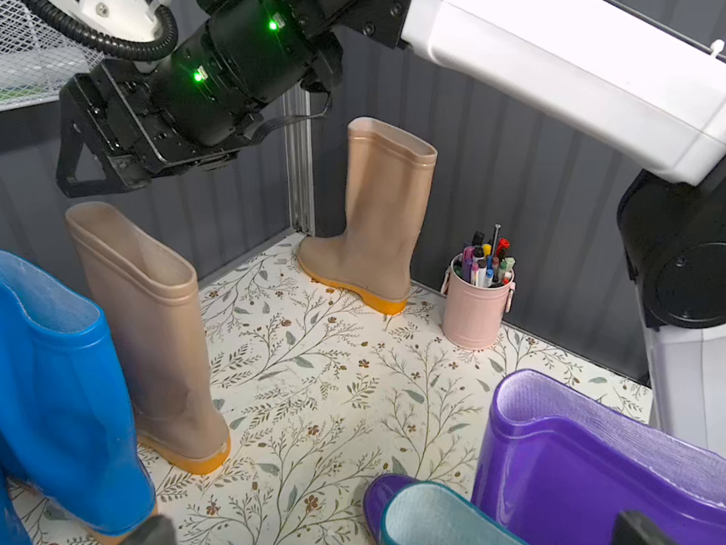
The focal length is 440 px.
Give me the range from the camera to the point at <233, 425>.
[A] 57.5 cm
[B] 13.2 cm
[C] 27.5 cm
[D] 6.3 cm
A
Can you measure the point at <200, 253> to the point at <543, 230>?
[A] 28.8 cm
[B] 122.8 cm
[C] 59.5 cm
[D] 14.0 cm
C
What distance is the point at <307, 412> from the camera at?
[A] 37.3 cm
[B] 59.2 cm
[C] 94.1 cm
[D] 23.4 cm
B
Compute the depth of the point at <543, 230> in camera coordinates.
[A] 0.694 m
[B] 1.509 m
A
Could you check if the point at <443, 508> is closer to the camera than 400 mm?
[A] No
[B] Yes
B
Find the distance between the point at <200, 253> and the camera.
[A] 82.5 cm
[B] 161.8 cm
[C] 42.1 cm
A
